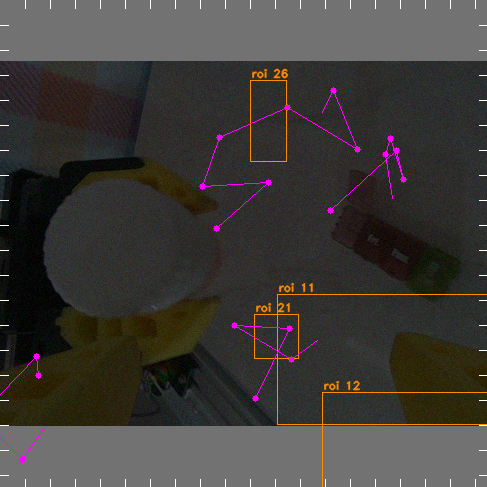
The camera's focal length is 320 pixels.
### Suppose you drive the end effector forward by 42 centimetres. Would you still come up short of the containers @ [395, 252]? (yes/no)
no

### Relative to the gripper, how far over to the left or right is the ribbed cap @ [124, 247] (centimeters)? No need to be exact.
Approximately 4 centimetres to the left.

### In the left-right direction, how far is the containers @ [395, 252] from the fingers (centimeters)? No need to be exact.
Maybe 12 centimetres to the right.

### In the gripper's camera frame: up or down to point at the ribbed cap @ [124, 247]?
Up, in its own frame.

